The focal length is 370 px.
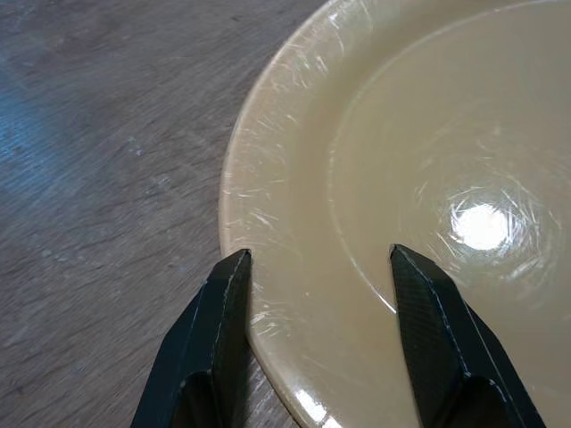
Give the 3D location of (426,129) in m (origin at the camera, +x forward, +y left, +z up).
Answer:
(0.130, -0.049, 0.030)

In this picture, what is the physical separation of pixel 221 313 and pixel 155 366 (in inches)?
0.63

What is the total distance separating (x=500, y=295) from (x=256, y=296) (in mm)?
67

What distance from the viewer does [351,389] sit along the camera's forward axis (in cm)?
8.8

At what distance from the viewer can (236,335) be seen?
0.09 meters

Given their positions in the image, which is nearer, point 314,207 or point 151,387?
point 151,387

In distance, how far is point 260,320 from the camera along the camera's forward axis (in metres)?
0.10

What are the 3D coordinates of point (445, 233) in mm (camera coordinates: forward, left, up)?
(110, -47, -6)

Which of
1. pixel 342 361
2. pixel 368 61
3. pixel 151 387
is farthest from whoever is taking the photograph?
pixel 368 61

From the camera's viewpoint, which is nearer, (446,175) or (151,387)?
(151,387)

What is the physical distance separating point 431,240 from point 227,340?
0.218ft

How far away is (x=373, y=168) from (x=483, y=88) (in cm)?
5.2

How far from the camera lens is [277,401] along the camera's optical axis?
93 mm

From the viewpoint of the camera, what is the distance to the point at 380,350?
9.5 centimetres

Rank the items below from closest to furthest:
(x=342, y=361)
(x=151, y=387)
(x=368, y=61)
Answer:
(x=151, y=387) → (x=342, y=361) → (x=368, y=61)

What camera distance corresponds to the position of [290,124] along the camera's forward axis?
125 mm

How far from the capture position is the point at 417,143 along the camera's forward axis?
5.01 inches

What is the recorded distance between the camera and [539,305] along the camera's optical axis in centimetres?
9.8

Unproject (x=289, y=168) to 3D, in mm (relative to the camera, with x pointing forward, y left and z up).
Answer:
(120, 0, 15)

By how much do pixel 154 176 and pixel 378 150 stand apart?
87 mm

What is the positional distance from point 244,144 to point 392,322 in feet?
0.23

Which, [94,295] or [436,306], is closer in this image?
[436,306]

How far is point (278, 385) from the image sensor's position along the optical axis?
0.09 m
